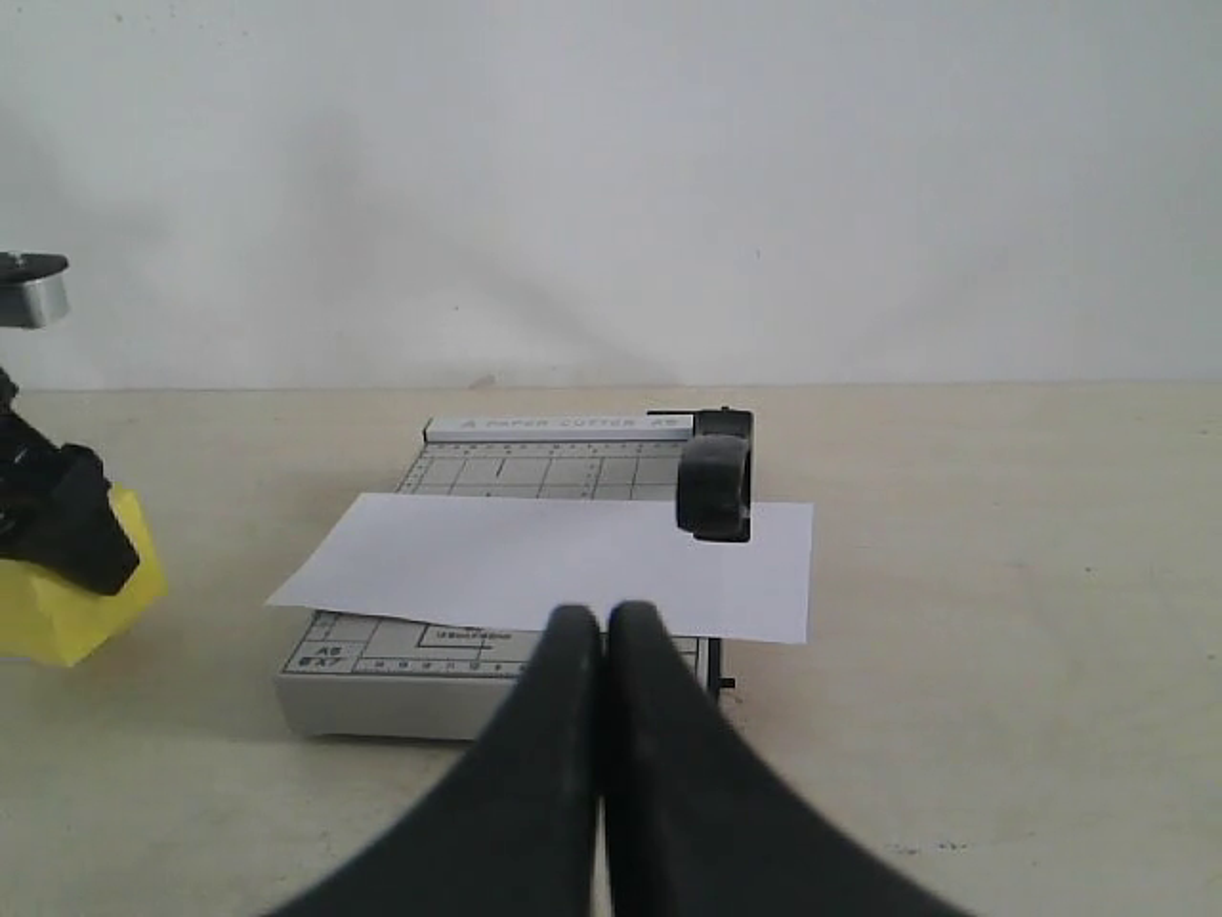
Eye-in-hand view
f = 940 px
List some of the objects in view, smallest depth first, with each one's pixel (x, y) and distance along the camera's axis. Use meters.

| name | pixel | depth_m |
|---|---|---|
| paper cutter | [346, 675] | 0.389 |
| white paper sheet | [480, 562] | 0.452 |

